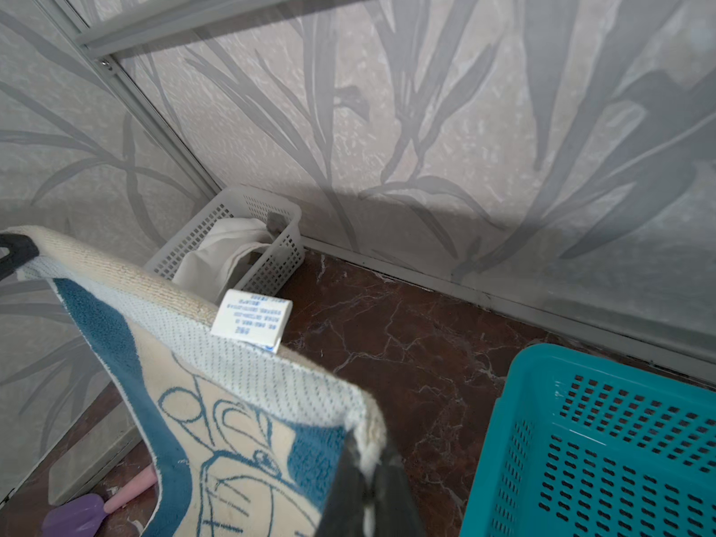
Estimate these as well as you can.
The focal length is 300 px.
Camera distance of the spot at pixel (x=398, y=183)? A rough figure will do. I'd say 16 inches.
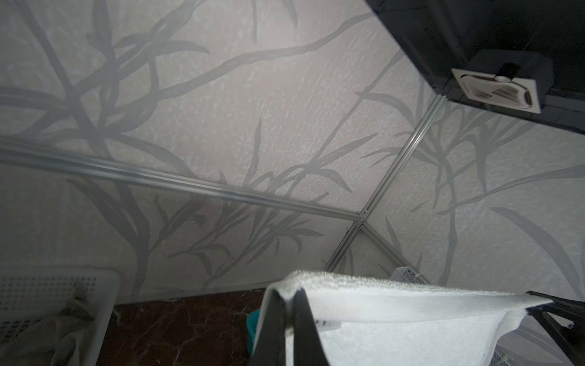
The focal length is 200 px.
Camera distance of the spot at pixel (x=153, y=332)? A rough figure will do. I'd say 22 inches.
